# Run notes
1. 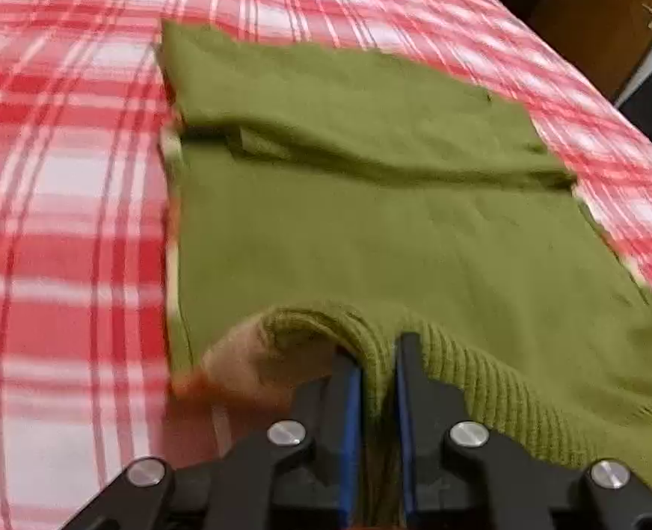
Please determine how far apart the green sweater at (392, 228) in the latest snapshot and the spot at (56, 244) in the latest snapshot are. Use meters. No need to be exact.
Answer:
0.21 m
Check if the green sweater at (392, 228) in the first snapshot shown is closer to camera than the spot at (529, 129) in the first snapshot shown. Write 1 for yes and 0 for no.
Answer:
1
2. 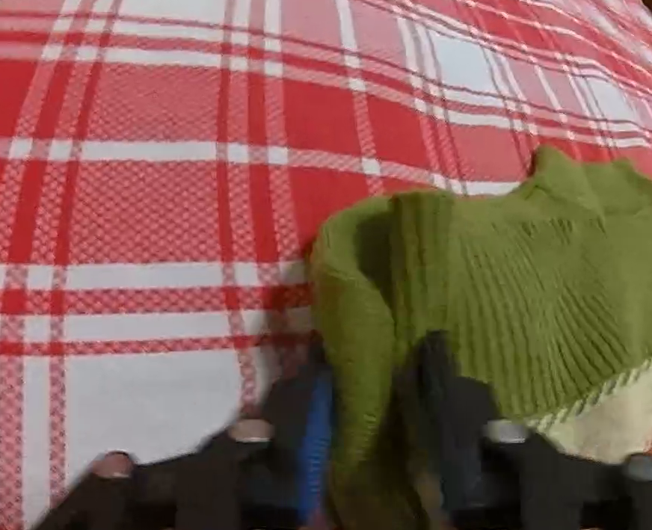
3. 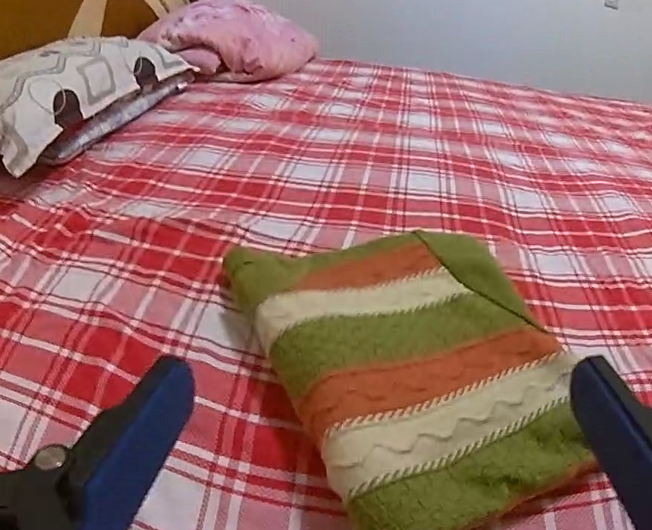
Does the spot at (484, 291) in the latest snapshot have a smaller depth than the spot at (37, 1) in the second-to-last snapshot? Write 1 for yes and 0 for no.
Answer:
0
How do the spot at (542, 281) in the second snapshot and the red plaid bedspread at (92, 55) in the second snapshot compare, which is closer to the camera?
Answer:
The red plaid bedspread at (92, 55) in the second snapshot
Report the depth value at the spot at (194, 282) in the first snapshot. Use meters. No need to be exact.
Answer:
0.23 m
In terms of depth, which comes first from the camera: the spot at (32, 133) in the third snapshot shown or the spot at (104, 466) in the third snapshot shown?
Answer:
The spot at (104, 466) in the third snapshot shown
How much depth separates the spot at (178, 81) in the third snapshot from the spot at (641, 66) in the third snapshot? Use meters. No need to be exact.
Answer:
1.00 m
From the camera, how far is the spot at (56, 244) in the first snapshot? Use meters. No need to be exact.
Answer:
0.21 m
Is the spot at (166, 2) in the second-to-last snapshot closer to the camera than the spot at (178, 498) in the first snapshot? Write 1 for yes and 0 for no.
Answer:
0
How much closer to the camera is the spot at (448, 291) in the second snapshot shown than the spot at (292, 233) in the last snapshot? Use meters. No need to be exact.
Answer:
0.37 m
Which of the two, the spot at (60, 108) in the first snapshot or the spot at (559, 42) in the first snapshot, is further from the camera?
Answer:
The spot at (559, 42) in the first snapshot
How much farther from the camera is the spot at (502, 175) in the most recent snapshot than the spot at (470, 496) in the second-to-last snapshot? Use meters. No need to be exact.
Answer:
0.63 m
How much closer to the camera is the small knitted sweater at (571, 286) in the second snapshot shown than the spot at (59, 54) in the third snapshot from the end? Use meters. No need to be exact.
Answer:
0.15 m
